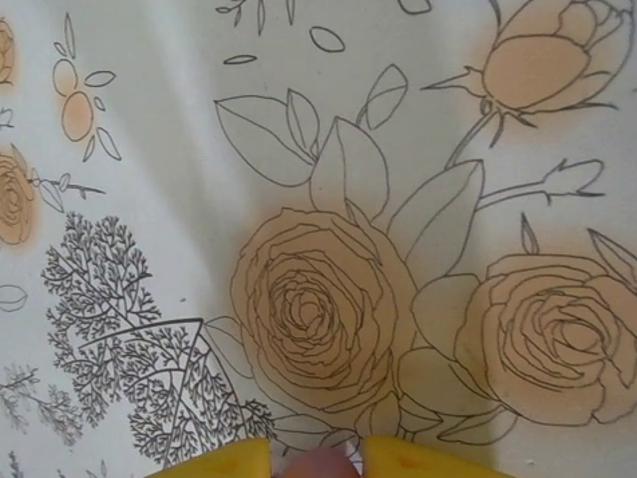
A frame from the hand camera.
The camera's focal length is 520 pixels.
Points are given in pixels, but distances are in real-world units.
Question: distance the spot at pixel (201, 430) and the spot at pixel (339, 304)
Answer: It comes to 2.0 inches.

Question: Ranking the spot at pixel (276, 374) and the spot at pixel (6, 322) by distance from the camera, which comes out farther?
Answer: The spot at pixel (6, 322) is the more distant one.

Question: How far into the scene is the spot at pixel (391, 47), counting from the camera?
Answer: Depth: 3.3 inches.

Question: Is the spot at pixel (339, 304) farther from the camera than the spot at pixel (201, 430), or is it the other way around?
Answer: The spot at pixel (201, 430) lies farther out.

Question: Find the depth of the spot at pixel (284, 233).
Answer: The depth is 3.9 inches.

